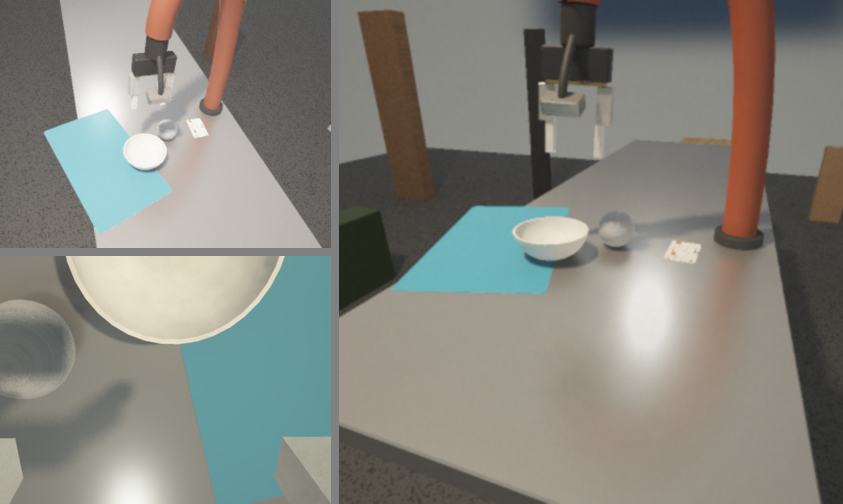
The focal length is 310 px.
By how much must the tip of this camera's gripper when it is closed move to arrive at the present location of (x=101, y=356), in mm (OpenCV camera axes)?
(-47, -41, 158)

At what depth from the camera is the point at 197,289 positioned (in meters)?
0.225

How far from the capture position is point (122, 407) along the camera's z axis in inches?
10.50

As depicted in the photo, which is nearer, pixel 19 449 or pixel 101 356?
pixel 101 356

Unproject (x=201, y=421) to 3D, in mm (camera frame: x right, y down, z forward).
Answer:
(32, 37, 280)

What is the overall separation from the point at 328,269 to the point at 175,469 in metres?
0.211

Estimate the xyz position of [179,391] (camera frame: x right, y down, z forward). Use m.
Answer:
(0.012, 0.010, 0.266)

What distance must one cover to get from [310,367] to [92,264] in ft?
0.639

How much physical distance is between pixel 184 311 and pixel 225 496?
0.199 meters

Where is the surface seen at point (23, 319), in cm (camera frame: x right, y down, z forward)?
(-8.4, -3.6, 17.7)

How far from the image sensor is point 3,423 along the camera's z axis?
26.1 cm

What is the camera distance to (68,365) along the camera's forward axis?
7.86 inches

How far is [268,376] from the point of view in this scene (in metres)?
0.269

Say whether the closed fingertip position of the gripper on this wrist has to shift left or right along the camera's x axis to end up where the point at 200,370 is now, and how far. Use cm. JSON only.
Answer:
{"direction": "right", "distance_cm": 3.4}

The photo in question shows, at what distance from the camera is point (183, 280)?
0.226 m

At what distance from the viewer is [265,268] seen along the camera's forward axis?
197 millimetres

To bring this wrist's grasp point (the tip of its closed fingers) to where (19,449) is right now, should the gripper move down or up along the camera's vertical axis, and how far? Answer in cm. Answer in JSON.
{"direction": "down", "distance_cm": 4.2}

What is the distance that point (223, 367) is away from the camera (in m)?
0.262

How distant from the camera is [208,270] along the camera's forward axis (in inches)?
8.81

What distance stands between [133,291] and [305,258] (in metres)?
0.128

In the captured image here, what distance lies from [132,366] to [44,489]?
154 mm

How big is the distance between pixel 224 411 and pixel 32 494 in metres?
0.201
